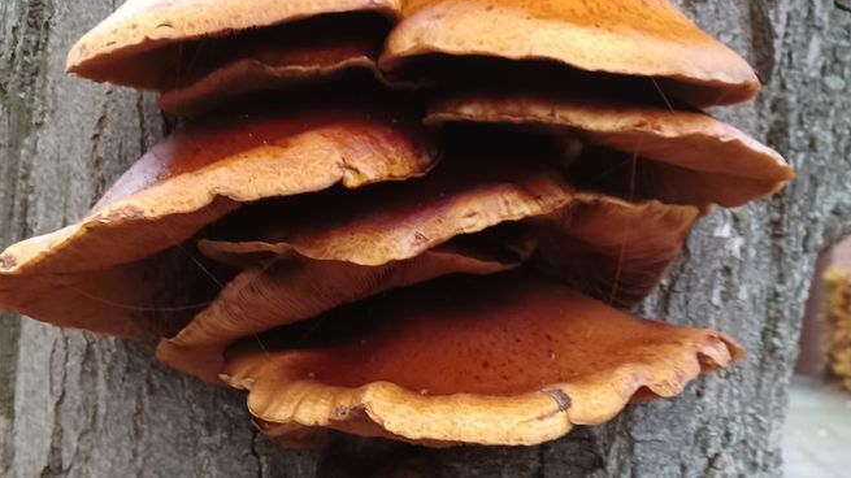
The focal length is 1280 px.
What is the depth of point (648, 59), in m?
0.383
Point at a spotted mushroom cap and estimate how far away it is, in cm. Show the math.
Position in the image: (467, 366)
Edges: (225, 378), (739, 351)
Size in pixels = √((739 − 225)² + (378 − 351)²) = 515 px
Physical size ≈ 16.5 cm
Distance = focal length × physical size / size in pixels = 1280 × 16.5 / 515 = 41.0 cm
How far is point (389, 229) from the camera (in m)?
0.391
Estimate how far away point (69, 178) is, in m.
0.505
